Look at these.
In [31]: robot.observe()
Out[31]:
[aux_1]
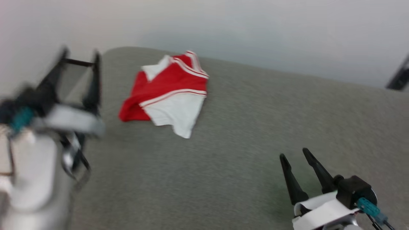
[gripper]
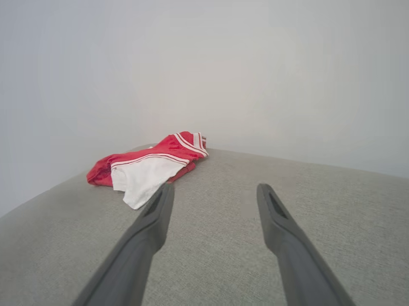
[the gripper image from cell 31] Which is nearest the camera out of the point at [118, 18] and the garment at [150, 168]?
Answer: The garment at [150, 168].
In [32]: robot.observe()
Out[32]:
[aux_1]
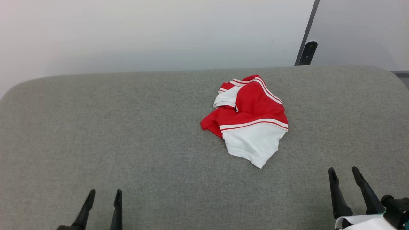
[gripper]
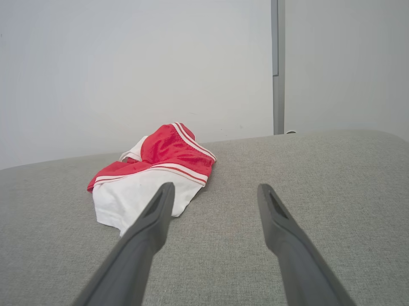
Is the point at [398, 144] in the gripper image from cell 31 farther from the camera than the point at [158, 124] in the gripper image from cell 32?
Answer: No.
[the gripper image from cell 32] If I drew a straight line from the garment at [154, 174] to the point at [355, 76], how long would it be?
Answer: 61.1 cm.
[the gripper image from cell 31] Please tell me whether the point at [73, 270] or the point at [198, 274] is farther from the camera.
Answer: The point at [73, 270].
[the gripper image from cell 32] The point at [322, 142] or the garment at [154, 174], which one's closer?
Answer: The garment at [154, 174].
